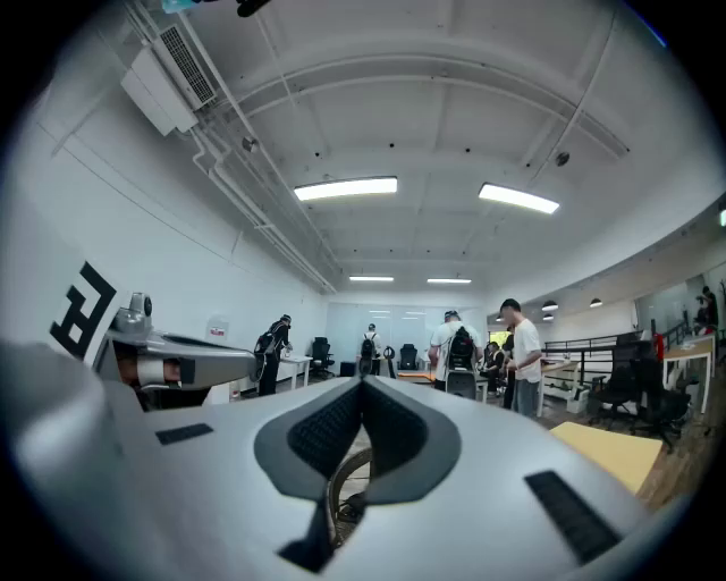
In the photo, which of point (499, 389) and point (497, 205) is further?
point (499, 389)

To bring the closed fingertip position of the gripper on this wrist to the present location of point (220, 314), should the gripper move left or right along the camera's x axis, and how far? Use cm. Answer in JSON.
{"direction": "left", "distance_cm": 212.4}

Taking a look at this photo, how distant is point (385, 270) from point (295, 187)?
169.68 inches

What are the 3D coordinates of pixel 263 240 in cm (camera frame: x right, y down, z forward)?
(-201.1, -98.4, 294.5)

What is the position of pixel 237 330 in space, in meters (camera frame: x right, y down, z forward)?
(-2.091, 0.647, 2.328)

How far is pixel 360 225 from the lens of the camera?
3798 millimetres

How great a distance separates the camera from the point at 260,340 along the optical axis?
8.097 feet

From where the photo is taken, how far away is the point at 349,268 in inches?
227.41

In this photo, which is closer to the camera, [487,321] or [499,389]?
[499,389]

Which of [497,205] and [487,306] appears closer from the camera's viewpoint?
[497,205]

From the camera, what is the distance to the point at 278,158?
207.1 centimetres

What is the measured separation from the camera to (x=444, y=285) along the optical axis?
563.4 centimetres

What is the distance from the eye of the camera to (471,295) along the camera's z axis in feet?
17.906

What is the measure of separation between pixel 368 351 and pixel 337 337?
1.745 metres

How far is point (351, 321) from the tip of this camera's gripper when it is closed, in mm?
5589

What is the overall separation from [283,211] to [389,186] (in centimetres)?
222.2

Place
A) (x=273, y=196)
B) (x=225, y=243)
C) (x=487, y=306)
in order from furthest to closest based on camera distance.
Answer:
(x=487, y=306) → (x=273, y=196) → (x=225, y=243)

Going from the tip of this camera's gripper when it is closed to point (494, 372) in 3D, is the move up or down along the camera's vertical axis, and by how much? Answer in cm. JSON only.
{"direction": "down", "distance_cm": 177.2}

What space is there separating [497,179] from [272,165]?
3.389 meters

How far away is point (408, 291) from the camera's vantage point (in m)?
5.715

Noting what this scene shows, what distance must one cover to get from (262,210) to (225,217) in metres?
0.644

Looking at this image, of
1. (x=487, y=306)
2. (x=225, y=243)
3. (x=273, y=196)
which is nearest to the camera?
(x=225, y=243)

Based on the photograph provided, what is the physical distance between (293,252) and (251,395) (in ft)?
9.112

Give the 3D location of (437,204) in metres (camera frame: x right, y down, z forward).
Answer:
(1.393, -1.714, 3.058)

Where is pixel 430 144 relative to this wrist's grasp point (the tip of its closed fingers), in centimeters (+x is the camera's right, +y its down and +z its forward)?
(87.2, -206.0, 173.6)

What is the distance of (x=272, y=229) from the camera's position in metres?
2.427

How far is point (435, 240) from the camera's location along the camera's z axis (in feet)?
13.951
